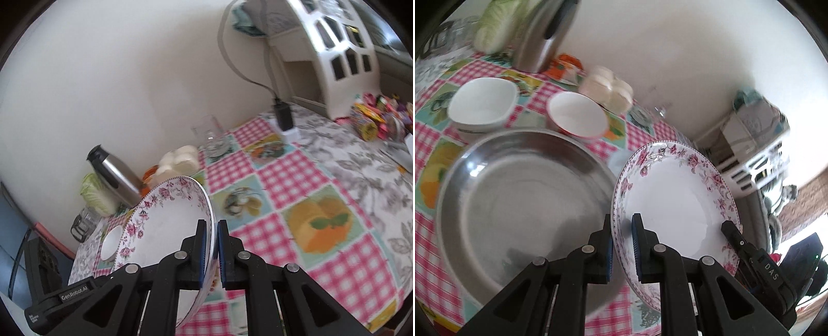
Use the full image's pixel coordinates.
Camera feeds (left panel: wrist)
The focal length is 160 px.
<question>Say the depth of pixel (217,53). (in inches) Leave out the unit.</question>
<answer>17.7</answer>
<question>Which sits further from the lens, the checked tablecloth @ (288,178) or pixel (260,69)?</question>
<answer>pixel (260,69)</answer>
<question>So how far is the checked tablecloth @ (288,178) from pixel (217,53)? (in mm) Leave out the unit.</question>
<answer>515</answer>
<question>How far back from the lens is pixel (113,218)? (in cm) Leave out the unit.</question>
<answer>61.0</answer>
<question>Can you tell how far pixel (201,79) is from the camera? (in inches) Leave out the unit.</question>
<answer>20.1</answer>
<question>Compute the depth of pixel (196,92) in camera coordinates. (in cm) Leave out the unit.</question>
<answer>53.7</answer>
